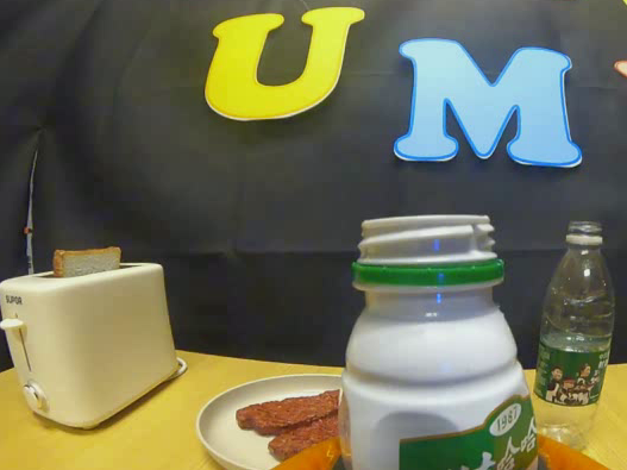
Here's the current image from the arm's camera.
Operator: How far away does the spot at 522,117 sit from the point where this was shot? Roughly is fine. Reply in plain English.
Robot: Roughly 614 mm.
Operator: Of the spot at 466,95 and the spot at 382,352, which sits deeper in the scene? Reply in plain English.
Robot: The spot at 466,95 is more distant.
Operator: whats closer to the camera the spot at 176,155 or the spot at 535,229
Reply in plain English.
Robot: The closer one is the spot at 535,229.
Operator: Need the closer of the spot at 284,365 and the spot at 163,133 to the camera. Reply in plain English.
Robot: The spot at 284,365 is in front.
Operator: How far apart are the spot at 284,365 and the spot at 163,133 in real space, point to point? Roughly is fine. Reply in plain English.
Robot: Around 550 mm.
